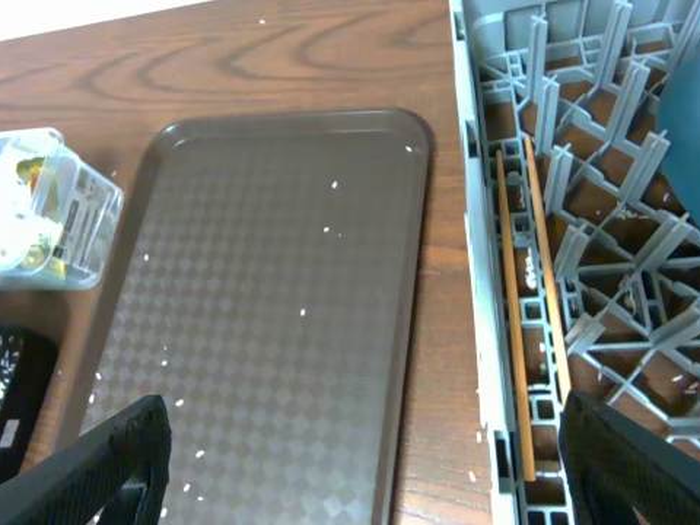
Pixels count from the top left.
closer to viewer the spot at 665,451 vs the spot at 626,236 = spot at 665,451
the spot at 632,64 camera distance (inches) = 11.2
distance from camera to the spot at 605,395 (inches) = 12.2
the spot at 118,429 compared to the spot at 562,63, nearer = spot at 118,429
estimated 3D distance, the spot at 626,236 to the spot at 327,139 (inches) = 10.5
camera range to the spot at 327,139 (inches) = 17.6
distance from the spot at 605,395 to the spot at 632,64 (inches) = 8.4
